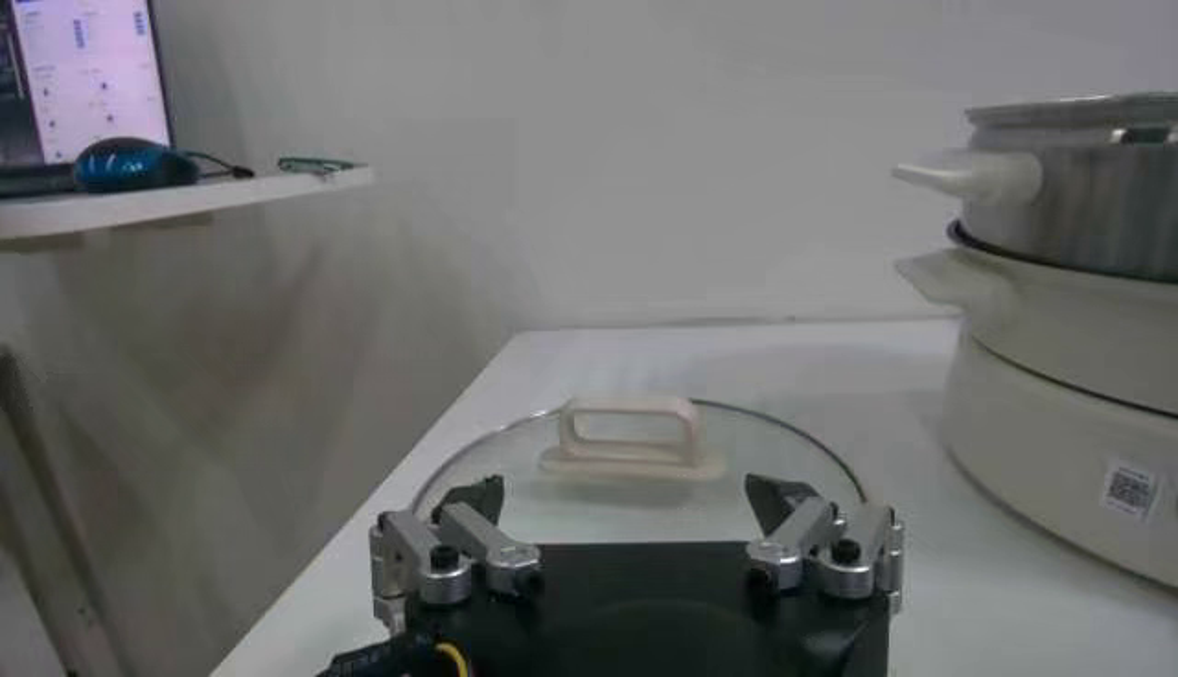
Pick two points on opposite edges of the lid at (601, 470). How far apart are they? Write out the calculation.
Real span ~ 28.5 cm
Edges: (440, 470), (849, 470)
Span in pixels = 849 - 440 = 409 px
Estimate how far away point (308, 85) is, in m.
0.70
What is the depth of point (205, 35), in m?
0.70
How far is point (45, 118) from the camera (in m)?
0.67
